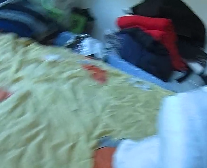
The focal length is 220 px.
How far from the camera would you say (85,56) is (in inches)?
32.74

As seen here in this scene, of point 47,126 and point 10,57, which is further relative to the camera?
point 10,57

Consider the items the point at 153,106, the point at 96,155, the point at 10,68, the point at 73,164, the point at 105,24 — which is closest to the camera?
the point at 73,164

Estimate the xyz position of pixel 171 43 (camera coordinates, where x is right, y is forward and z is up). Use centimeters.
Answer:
(53.8, 168.9, 34.8)

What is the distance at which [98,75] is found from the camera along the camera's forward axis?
0.662 m

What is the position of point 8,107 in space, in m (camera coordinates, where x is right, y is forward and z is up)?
(-0.159, 0.334, -0.032)

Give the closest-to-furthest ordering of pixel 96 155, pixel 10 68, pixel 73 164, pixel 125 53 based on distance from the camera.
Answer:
pixel 73 164 → pixel 96 155 → pixel 10 68 → pixel 125 53

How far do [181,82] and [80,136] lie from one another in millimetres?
1645

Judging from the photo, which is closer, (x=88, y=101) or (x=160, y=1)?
(x=88, y=101)

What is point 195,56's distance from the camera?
6.034ft

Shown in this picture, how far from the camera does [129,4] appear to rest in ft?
8.267

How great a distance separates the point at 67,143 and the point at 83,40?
2.271ft

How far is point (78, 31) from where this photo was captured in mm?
2435

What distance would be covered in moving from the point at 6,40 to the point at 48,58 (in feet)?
0.457

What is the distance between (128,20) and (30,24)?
1.352 meters

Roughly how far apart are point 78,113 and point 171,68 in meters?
1.484

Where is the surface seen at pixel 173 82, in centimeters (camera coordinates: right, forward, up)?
(60.5, 181.4, 1.9)

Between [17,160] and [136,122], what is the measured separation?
29.7 centimetres

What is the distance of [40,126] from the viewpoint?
32.6 cm

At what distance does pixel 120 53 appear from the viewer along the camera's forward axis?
66.94 inches

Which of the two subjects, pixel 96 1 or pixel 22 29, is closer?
pixel 22 29

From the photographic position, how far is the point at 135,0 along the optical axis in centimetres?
248.1

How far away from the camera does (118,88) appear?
0.634 m
